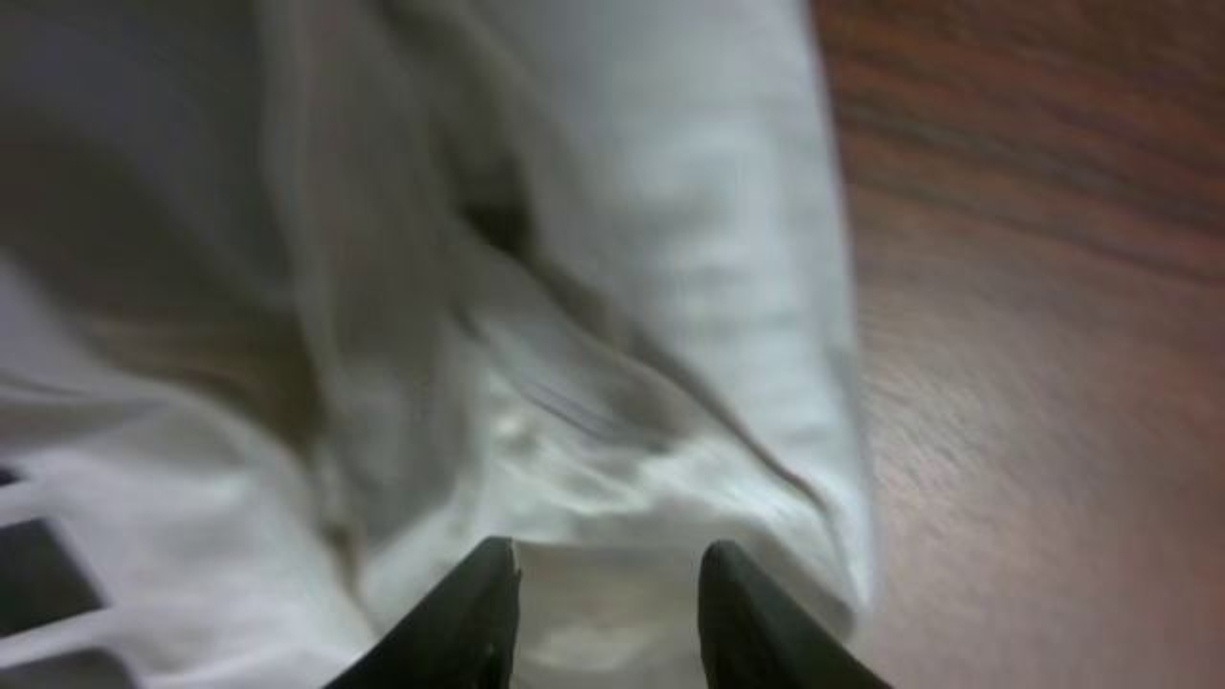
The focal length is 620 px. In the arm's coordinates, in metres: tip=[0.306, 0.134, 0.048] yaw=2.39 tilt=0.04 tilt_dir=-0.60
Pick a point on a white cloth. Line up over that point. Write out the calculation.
White cloth: pixel (588, 393)
Going straight down, the gripper lands at: (617, 393)
Gap right in the image ≈ -0.007 m
Gap up in the image ≈ 0.000 m
Image right, in the arm's axes = (cos(yaw), sin(yaw)) = (cos(2.39), sin(2.39)) = (-0.731, 0.683)
Image up, in the arm's axes = (-sin(yaw), cos(yaw)) = (-0.683, -0.731)
Move = gap right × image right + gap up × image up = -0.007 × (-0.731, 0.683) + 0.000 × (-0.683, -0.731) = (0.005, -0.005) m
Target = tip + move = (0.306, 0.134) + (0.005, -0.005) = (0.311, 0.129) m
Distance to move = √(0.005² + (-0.005)²) = 0.007 m
Lined up before moving (within 0.02 m)? 0.007 < 0.02, so yes
